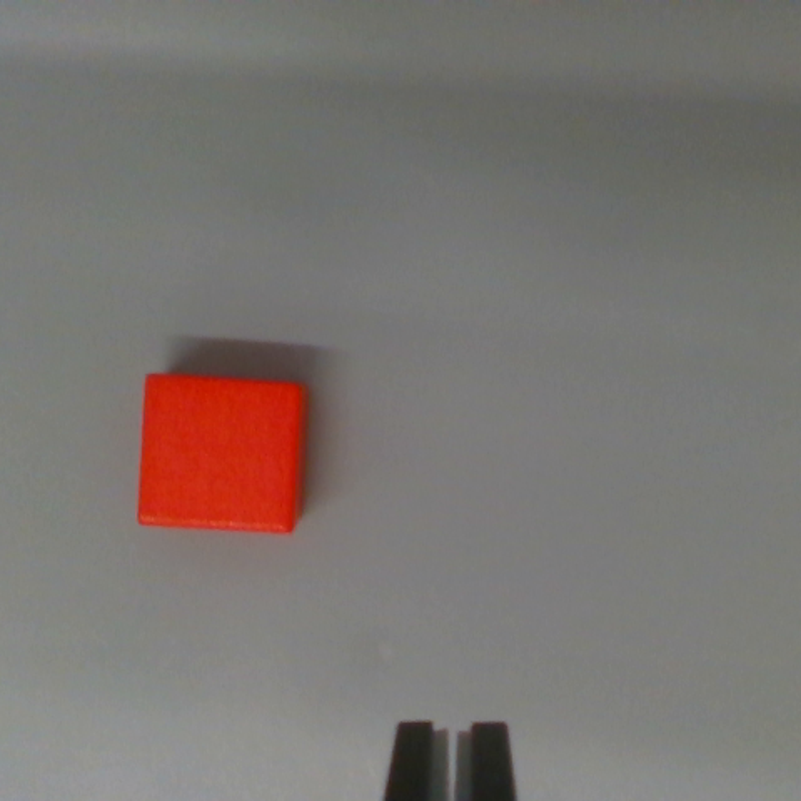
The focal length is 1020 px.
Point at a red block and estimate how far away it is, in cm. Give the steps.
Position in the image: (221, 438)
Opposite edges: (143, 449), (301, 458)
Size in pixels = √((301 − 143)² + (458 − 449)²) = 158 px
Actual size ≈ 4.4 cm
Distance = focal length × actual size / size in pixels = 1020 × 4.4 / 158 = 28.4 cm
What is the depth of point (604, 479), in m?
0.318
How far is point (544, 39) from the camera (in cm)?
31.0
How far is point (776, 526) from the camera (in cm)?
32.1
